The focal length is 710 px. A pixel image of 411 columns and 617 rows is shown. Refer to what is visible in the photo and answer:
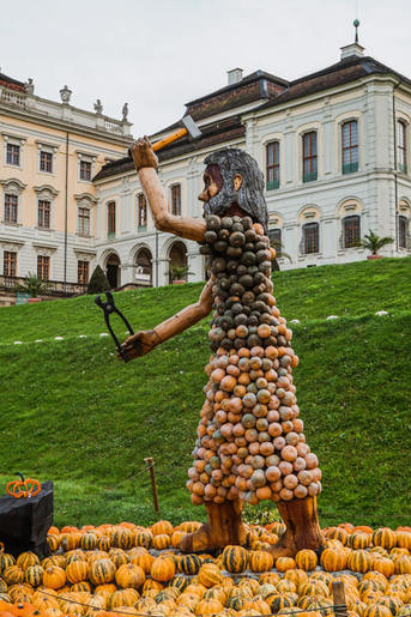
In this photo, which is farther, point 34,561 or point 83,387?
point 83,387

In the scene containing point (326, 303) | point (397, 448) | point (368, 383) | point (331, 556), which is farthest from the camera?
point (326, 303)

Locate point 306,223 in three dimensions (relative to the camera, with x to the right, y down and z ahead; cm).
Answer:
(494, -417, 3535)

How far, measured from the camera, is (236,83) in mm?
42928

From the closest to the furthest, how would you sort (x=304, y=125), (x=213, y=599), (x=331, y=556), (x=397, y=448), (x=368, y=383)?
(x=213, y=599) < (x=331, y=556) < (x=397, y=448) < (x=368, y=383) < (x=304, y=125)

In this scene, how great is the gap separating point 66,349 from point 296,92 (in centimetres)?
2496

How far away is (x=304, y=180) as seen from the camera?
35.8 m

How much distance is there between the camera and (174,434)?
10240 millimetres

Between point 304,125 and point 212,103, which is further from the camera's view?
point 212,103

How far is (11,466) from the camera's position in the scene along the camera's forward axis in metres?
11.0

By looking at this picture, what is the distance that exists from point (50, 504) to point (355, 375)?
595cm

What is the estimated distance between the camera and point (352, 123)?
3399 cm

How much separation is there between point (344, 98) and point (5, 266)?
22.7m

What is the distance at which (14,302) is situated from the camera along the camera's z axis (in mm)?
38025

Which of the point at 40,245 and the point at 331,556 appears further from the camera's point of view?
the point at 40,245

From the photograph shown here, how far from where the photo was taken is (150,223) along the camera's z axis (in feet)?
146

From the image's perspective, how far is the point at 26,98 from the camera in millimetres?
45953

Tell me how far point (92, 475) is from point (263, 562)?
5.62 meters

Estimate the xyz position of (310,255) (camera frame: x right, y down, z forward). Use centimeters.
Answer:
(506, -253, 3454)

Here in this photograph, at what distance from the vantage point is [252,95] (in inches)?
1598

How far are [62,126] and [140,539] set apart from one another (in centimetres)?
4509

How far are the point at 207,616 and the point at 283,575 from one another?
936mm

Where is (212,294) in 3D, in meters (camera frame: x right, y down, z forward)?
(0.05, -0.10, 5.09)
